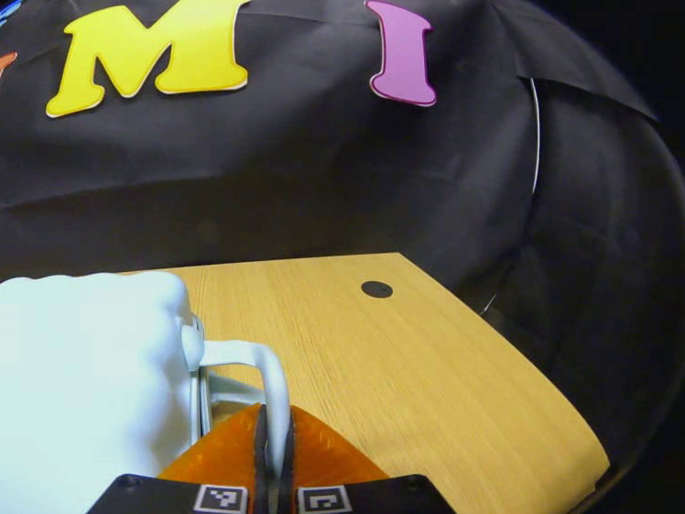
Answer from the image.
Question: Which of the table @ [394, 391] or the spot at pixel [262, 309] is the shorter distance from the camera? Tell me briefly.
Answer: It looks like the table @ [394, 391] is nearer.

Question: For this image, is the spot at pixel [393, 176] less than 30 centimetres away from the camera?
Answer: no

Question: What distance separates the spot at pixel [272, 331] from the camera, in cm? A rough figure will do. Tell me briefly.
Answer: It's 34 centimetres away.

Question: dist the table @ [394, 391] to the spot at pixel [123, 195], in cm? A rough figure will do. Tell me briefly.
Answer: That's roughly 48 centimetres.

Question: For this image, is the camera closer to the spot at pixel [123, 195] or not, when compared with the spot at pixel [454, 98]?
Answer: yes

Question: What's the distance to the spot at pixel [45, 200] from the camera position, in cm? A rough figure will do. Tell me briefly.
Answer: 27 centimetres, roughly.

